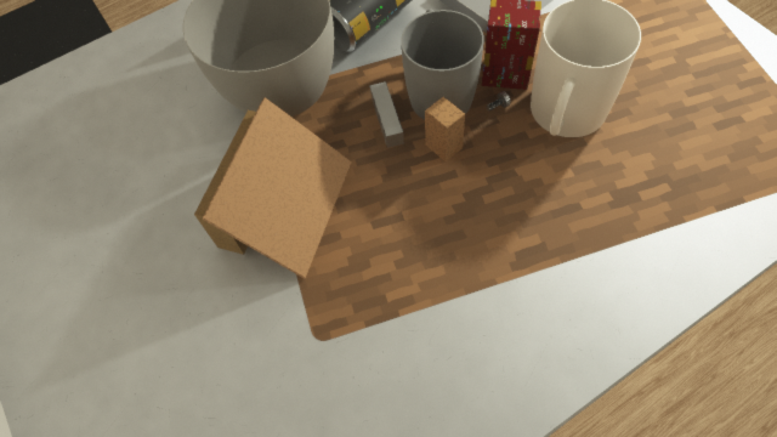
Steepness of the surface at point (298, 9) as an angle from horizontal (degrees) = 79 degrees
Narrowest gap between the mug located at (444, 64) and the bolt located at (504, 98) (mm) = 17mm
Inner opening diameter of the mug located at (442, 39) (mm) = 84mm
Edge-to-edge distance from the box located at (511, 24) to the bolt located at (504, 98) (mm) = 16mm
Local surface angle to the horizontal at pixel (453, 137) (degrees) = 90 degrees
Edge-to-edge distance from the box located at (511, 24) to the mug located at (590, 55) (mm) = 5mm
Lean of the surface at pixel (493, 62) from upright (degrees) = 0 degrees
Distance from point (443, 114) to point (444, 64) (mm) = 119mm
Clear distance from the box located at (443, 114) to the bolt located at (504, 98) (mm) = 55mm
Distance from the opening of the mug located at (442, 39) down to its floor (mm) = 90mm
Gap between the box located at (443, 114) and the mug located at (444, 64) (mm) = 5mm
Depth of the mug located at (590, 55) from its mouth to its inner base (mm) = 113mm
